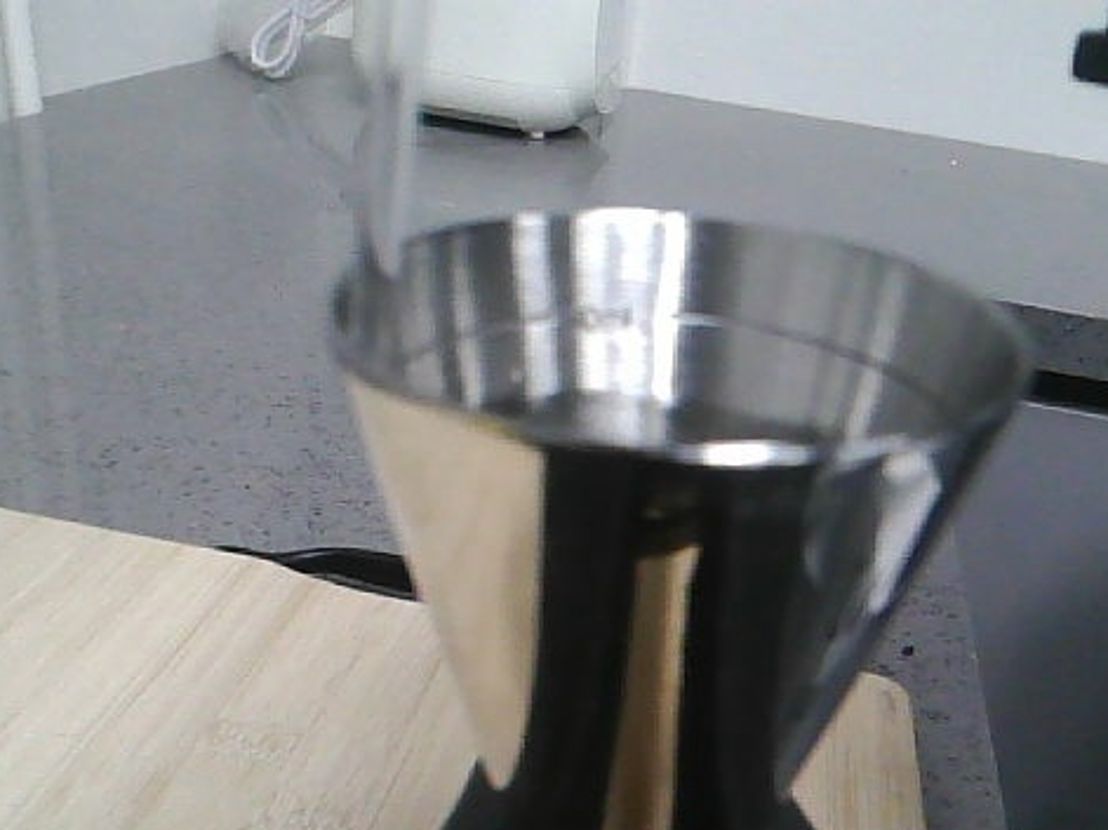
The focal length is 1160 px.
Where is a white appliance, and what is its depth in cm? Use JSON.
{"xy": [516, 64], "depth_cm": 90.2}
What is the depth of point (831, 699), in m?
0.081
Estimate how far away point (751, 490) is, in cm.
6.3
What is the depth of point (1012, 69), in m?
1.185
